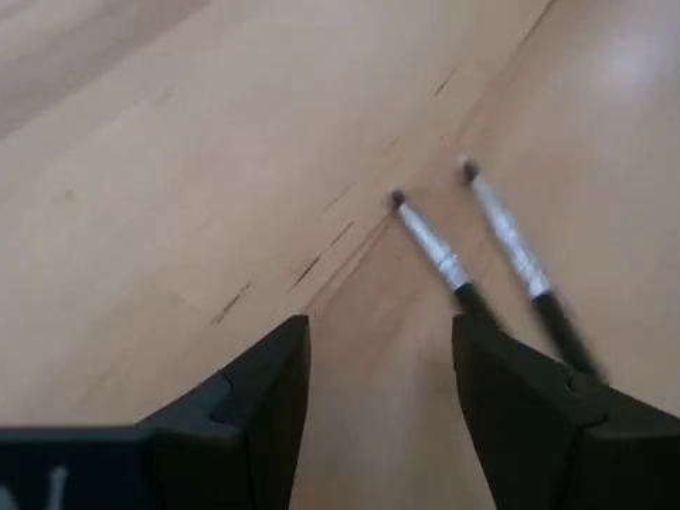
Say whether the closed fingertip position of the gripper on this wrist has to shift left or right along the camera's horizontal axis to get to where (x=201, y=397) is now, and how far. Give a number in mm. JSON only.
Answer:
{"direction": "left", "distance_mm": 31}

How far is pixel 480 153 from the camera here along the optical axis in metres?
0.154

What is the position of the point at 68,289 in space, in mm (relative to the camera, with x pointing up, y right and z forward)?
(-9, -69, 116)

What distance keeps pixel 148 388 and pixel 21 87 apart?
4.43 inches

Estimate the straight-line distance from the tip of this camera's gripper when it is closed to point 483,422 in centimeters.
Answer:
3.0

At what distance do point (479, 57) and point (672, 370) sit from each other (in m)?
0.128

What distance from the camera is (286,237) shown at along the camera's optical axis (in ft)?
0.426

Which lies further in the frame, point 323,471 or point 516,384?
point 323,471

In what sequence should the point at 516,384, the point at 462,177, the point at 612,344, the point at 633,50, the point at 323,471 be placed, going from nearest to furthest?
the point at 516,384 < the point at 323,471 < the point at 612,344 < the point at 462,177 < the point at 633,50

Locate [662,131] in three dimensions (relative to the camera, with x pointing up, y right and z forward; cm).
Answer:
(4.6, 11.9, 16.8)

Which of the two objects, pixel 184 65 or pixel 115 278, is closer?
pixel 115 278

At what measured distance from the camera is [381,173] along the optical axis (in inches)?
5.71

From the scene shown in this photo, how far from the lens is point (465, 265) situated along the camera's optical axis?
131mm

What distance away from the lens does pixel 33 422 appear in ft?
0.327

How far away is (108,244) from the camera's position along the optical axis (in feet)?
0.405

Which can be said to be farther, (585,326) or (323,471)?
(585,326)

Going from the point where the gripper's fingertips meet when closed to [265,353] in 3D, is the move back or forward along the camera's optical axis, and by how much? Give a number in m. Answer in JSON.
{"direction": "back", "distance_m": 0.027}

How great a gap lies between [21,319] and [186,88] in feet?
0.290

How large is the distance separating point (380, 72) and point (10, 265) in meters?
0.132

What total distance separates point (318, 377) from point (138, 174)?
0.263 feet

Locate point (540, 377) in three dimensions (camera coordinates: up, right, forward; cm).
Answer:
(-2.0, 3.2, 7.3)

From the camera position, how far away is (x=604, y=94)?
0.576ft

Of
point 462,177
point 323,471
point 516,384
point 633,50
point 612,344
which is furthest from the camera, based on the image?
point 633,50

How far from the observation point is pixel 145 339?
0.366ft

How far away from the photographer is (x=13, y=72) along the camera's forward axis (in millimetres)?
151

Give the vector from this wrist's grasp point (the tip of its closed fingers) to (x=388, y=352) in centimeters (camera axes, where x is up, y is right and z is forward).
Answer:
(-0.4, 0.2, 0.6)

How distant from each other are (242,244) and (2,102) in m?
0.094
